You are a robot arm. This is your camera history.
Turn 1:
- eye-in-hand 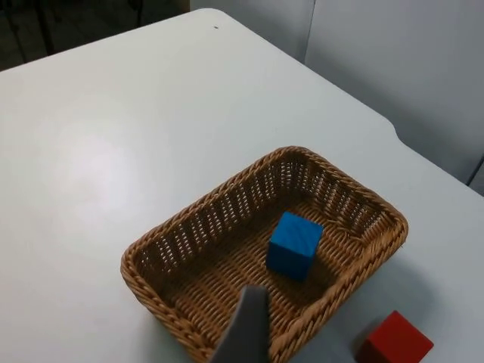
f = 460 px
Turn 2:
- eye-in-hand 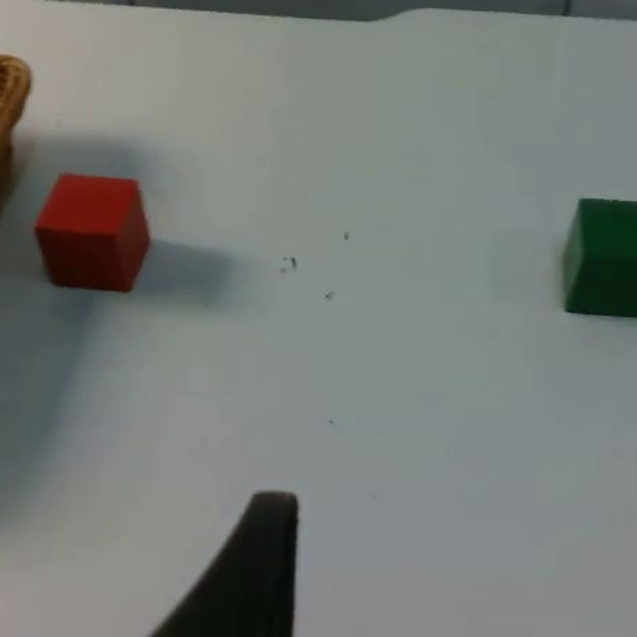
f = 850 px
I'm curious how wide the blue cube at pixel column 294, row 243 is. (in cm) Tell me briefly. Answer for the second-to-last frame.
Best guess: 5.3 cm.
